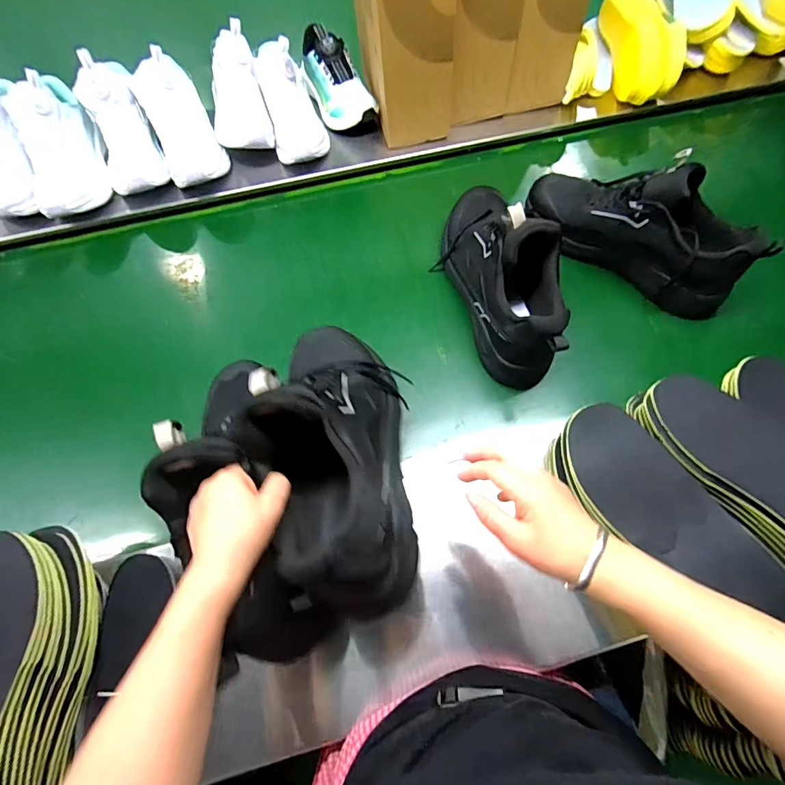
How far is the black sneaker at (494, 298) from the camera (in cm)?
58.1
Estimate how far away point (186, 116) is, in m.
0.66
